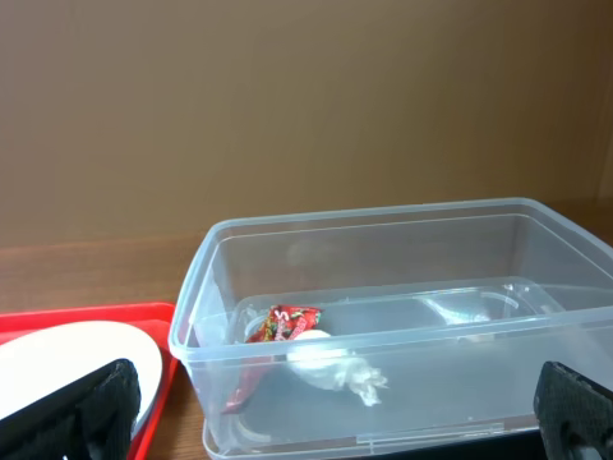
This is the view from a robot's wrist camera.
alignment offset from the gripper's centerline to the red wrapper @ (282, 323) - left by 0.052m / down by 0.169m
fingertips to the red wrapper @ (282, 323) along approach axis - 0.241m
